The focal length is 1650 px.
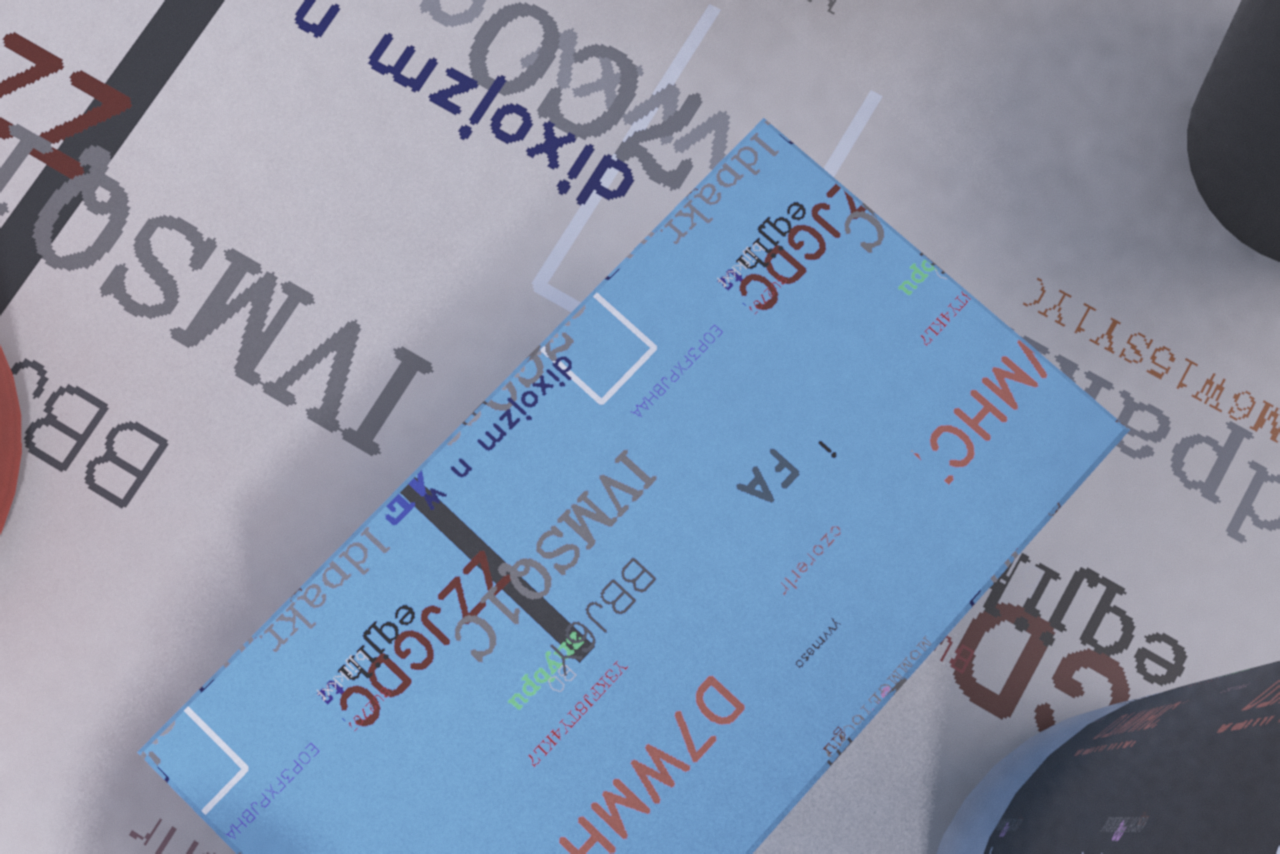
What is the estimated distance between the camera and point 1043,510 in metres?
0.22

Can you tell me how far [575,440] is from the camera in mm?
222

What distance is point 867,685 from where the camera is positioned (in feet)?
0.70

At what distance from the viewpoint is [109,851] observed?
11.17 inches

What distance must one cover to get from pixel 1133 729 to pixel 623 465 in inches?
2.93

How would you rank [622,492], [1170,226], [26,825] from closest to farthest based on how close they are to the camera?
[622,492] < [26,825] < [1170,226]

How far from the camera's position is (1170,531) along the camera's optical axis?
0.971 feet

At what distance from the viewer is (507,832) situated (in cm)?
21.0

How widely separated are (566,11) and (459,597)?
14.6cm

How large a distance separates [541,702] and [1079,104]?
171 millimetres

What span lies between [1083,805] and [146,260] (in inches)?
7.76

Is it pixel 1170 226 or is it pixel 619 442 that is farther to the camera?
pixel 1170 226

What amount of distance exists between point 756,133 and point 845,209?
0.02 meters

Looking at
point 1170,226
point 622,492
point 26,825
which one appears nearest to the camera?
point 622,492

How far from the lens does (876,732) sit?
11.33 inches

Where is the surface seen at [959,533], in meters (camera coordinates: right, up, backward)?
(0.042, -0.014, -0.219)

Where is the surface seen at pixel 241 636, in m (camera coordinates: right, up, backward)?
(-0.071, -0.037, -0.292)

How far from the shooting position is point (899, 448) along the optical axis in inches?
8.73

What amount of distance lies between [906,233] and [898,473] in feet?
0.33

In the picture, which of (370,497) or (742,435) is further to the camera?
(370,497)

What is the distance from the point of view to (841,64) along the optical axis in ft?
1.04

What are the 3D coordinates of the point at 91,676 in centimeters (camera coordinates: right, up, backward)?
(-9.7, -4.4, -29.1)
